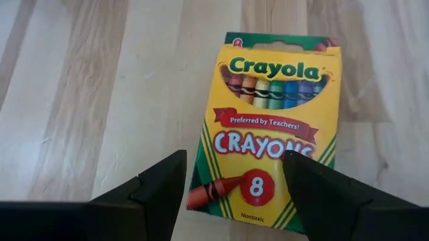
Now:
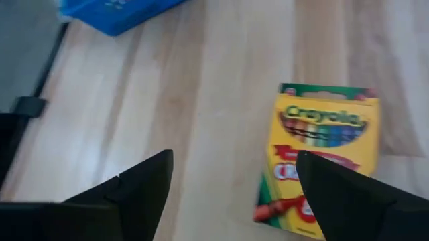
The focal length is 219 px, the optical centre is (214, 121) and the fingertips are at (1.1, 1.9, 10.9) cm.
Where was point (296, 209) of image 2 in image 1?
[241, 190]
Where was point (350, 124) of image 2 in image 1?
[307, 79]
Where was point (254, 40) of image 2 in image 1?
out of view
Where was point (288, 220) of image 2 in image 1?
[231, 205]
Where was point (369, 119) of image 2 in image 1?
[330, 72]
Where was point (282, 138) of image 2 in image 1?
[225, 99]
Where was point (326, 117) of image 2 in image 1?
[279, 71]
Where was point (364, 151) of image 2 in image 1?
[323, 112]
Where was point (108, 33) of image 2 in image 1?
out of view
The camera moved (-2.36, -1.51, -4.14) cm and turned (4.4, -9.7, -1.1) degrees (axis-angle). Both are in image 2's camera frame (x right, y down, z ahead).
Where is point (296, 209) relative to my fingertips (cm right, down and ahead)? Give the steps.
Match in image 1: (241, 190)
Lens distortion: small
Without the rotation = (241, 190) rotated by (-4.4, 9.7, 1.1) degrees = (280, 213)
Parallax in x = 280 - 296 = -16 px
Pixels from centre = 280 - 214 = 66 px
Depth = (focal length × move right - pixels from centre × move ahead) / parallax = (219 × (-2.36) - 66 × (-4.14)) / (-16) = (-516.84 - (-273.24)) / (-16) = -243.6 / (-16) = 15.2 cm
Right of the camera = (x - centre x) × depth / focal length = (296 - 214) × 15.2 / 219 = 5.7 cm
Down from the camera = (y - centre y) × depth / focal length = (209 - 121) × 15.2 / 219 = 6.1 cm
Offset = (right, down, depth) - fingertips = (5.7, 6.1, 15.2) - (1.1, 1.9, 10.9) = (4.6, 4.2, 4.3) cm
Is that point where the fingertips would close? no
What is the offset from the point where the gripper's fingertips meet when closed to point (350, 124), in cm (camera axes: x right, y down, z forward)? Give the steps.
Match in image 1: (307, 79)
Lens distortion: small
Without the rotation = (307, 79) rotated by (-4.4, 9.7, 1.1) degrees = (354, 95)
Parallax in y = 95 - 124 = -29 px
Pixels from centre = 95 - 121 = -26 px
Depth = (focal length × move down - pixels from centre × move ahead) / parallax = (219 × (-1.51) - (-26) × (-4.14)) / (-29) = (-330.69 - 107.64) / (-29) = -438.33 / (-29) = 15.1 cm
Right of the camera = (x - centre x) × depth / focal length = (350 - 214) × 15.1 / 219 = 9.4 cm
Down from the camera = (y - centre y) × depth / focal length = (124 - 121) × 15.1 / 219 = 0.2 cm
Offset = (right, down, depth) - fingertips = (9.4, 0.2, 15.1) - (1.1, 1.9, 10.9) = (8.3, -1.7, 4.2) cm
Is that point where the fingertips would close? no
